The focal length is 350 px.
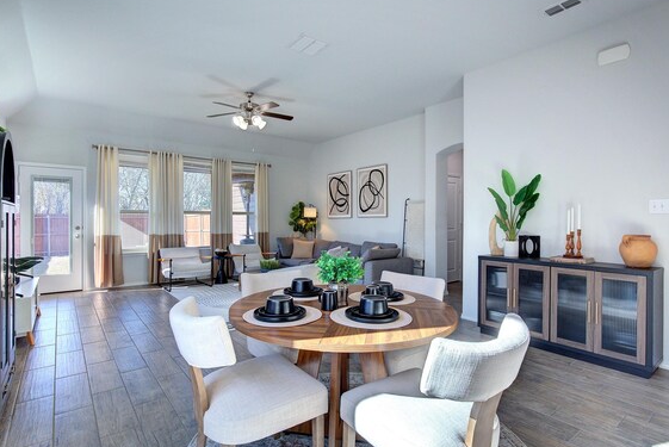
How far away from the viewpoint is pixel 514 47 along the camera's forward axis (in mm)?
3453

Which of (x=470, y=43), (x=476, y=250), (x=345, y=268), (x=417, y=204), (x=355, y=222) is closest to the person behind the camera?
(x=345, y=268)

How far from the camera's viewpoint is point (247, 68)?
3828 millimetres

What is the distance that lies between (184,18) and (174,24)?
151 millimetres

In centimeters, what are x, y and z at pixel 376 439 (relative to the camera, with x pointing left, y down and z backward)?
(-15, 79, -130)

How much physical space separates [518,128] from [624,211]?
1209mm

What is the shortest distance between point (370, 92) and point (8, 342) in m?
4.42

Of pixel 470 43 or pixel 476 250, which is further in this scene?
pixel 476 250

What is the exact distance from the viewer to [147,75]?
3.98 m

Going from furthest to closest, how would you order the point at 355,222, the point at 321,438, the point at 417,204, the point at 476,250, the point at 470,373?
the point at 355,222 > the point at 417,204 > the point at 476,250 > the point at 321,438 > the point at 470,373

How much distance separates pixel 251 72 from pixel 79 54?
173cm

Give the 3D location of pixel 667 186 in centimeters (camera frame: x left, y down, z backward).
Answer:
(-258, -29, -285)

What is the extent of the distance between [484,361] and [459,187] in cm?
640

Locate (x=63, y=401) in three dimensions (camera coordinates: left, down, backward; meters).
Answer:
(1.78, 1.17, -2.22)

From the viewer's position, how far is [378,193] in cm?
653

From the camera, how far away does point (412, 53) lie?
356cm

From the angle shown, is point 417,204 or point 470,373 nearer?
point 470,373

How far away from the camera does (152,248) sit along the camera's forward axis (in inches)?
240

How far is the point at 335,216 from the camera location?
7450mm

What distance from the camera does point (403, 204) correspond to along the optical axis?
6.11 m

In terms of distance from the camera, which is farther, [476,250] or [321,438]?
[476,250]

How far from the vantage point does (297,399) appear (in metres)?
1.44

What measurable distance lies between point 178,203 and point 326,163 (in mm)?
3200
